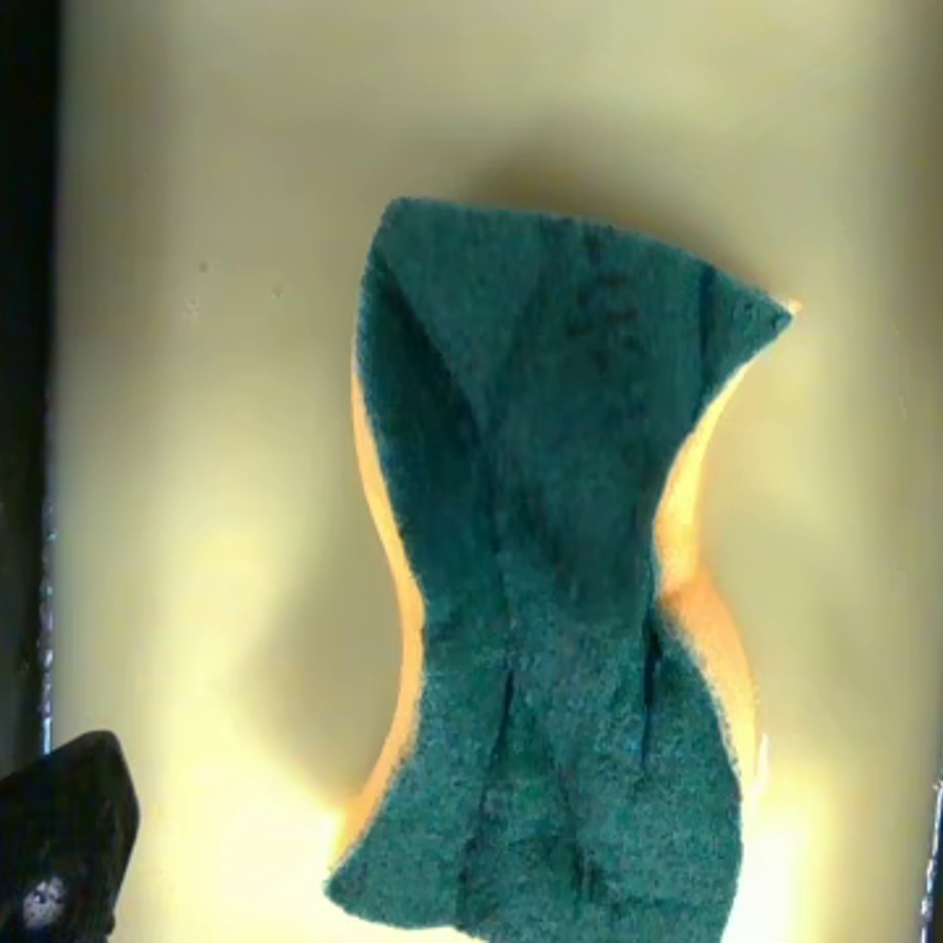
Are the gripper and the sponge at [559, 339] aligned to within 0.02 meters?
no
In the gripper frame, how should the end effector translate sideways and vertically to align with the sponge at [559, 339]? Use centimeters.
It's 0.1 centimeters to the right and 3.4 centimeters up in the gripper's frame.
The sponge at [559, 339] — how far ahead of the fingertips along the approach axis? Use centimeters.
Around 5.2 centimeters to go.
